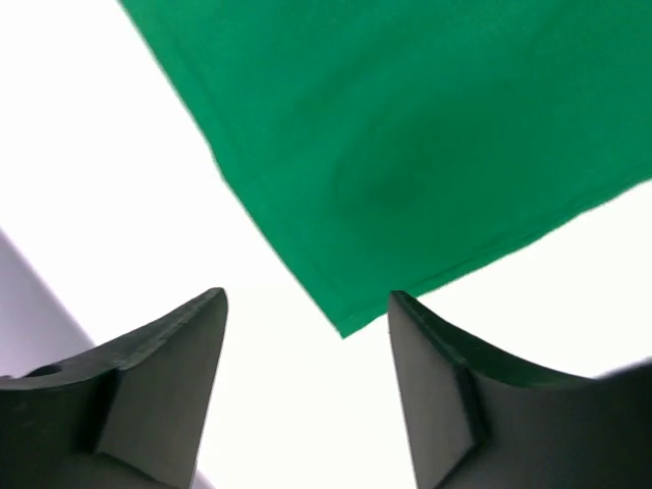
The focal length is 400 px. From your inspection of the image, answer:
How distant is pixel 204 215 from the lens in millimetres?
300

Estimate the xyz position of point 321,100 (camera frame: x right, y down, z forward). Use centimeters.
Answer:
(0.0, -9.6, 25.2)

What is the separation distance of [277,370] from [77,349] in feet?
0.665

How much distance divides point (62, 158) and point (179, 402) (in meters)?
0.290

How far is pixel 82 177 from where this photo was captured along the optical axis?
1.023ft

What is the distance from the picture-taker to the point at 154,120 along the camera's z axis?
0.284 m

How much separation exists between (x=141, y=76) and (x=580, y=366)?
36.6 centimetres

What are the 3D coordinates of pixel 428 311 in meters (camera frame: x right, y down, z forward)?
(0.030, 0.017, 0.113)

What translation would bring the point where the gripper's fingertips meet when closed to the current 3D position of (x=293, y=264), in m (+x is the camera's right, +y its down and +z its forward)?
(-0.015, -0.007, 0.146)

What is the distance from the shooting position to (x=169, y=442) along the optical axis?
0.095 meters

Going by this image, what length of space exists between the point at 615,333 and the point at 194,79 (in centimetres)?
32.9

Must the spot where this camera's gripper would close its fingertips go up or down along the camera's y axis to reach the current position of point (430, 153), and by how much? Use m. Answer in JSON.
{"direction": "up", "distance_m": 0.078}

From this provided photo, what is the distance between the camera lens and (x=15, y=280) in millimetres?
369

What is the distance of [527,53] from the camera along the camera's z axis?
22.0cm

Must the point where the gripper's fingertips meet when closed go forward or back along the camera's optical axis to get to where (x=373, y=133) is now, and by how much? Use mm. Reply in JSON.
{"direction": "forward", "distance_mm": 102}

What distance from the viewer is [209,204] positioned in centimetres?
29.6

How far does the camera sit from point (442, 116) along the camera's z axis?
24.0 centimetres

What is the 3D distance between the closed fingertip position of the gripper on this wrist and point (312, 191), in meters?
0.136

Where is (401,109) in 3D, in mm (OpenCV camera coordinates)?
(49, -87, 243)

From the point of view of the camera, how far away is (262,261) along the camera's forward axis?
0.301 m

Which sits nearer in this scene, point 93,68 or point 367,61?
point 367,61

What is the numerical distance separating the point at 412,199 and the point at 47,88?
280 millimetres

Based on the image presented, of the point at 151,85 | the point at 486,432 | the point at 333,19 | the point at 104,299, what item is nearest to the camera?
the point at 486,432

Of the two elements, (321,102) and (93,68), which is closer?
(321,102)

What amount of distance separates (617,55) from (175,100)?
0.883 feet

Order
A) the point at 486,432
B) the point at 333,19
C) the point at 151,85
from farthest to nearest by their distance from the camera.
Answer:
the point at 151,85 → the point at 333,19 → the point at 486,432

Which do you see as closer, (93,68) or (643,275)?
(643,275)
